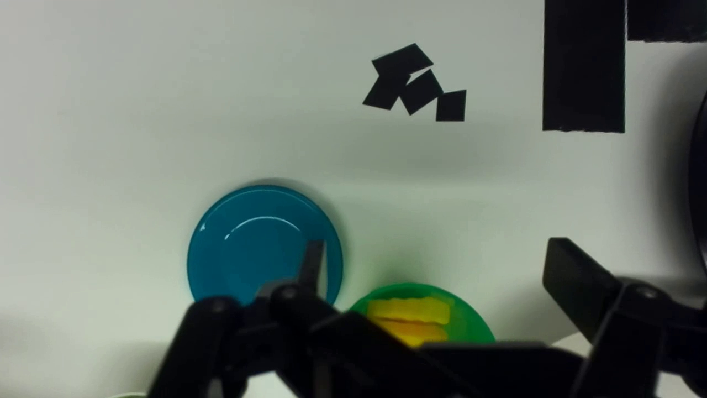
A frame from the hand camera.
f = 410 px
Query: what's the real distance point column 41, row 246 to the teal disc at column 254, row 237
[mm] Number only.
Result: 143
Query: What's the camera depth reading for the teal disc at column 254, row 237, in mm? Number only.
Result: 257
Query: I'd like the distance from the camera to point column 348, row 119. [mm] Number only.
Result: 258
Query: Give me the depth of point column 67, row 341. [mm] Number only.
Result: 265
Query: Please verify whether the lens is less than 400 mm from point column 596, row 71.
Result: Yes.
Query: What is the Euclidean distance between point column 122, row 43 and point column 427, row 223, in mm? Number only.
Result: 230
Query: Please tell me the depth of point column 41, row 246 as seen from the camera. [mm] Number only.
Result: 267
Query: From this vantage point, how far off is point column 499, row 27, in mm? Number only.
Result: 254
